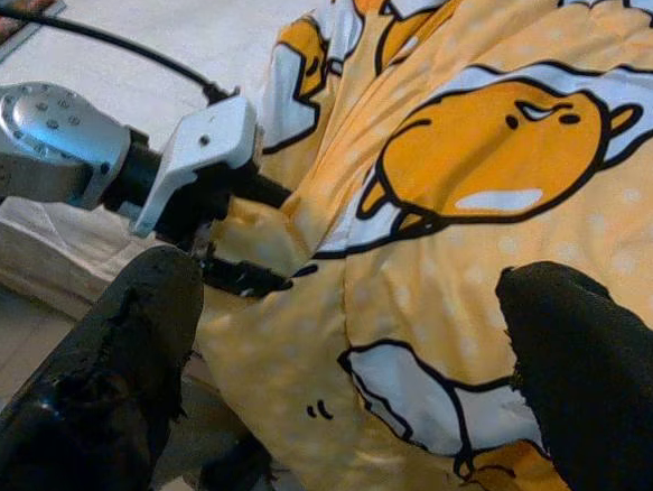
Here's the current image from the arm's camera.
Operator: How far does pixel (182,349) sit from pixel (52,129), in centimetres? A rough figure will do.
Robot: 21
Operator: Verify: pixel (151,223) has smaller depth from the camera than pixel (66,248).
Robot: Yes.
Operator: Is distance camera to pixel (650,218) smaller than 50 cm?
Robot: Yes.
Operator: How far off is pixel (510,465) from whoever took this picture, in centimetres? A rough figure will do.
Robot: 28
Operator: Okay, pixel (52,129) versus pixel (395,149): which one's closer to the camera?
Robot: pixel (52,129)
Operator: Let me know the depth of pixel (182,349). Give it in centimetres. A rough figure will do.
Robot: 9
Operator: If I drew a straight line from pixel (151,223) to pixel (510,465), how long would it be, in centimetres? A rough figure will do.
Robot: 26
